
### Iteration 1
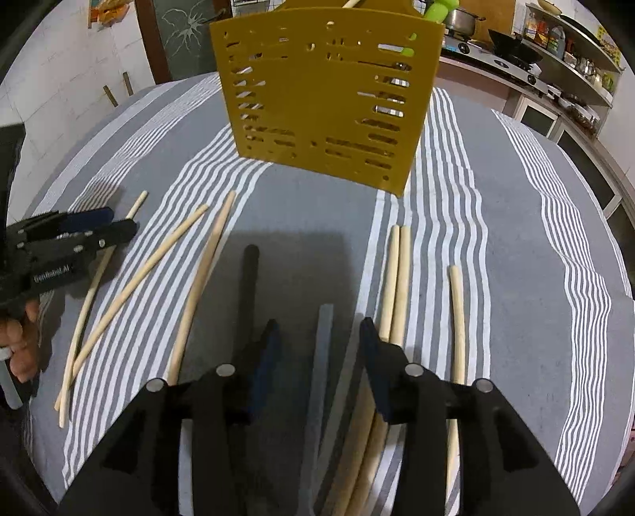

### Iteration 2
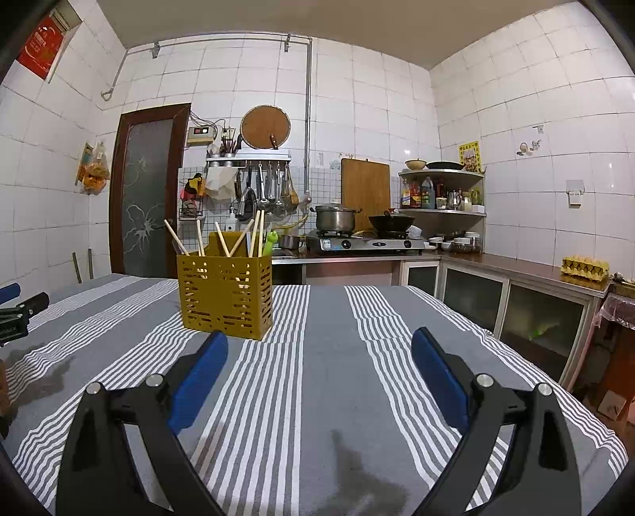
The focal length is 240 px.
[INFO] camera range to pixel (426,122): 196.6 cm
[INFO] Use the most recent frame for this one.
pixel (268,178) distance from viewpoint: 158.6 cm
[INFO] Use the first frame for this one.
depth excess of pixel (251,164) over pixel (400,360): 10.9 cm
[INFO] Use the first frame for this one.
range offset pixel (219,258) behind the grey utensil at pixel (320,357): 3.0 cm
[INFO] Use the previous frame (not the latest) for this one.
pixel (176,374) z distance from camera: 10.8 cm
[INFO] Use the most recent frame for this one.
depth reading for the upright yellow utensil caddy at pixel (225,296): 36.6 cm
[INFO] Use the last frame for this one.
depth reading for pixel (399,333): 37.7 cm
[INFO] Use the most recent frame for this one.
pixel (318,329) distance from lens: 40.8 cm
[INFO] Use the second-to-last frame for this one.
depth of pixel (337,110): 13.8 cm
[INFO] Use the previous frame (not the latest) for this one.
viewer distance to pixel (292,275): 14.0 cm
